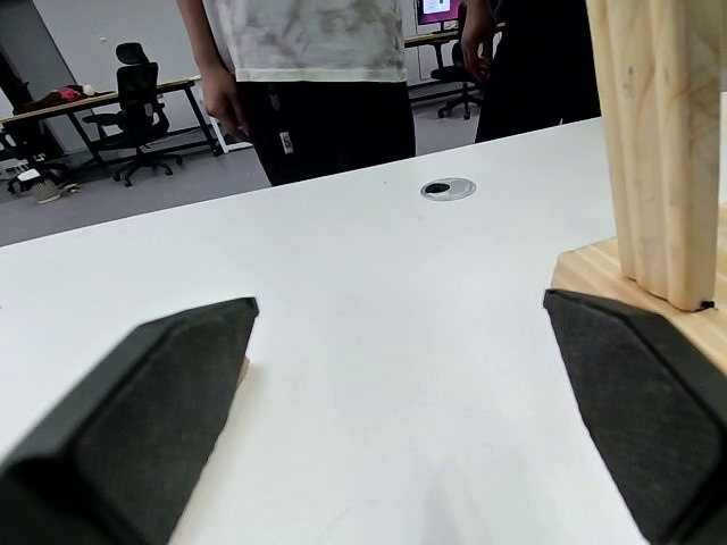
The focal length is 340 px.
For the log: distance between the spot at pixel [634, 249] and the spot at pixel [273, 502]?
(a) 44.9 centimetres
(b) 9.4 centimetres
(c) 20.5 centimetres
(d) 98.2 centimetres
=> (c) 20.5 centimetres
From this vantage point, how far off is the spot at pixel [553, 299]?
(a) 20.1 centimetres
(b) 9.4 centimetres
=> (b) 9.4 centimetres
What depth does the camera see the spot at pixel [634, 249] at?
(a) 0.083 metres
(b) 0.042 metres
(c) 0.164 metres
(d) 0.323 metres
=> (c) 0.164 metres
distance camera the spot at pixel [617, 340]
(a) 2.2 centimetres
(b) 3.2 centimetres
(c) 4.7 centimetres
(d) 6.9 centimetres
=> (d) 6.9 centimetres
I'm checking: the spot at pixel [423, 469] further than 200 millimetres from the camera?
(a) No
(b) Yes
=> (a) No
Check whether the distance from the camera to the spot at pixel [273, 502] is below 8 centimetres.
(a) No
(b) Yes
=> (a) No
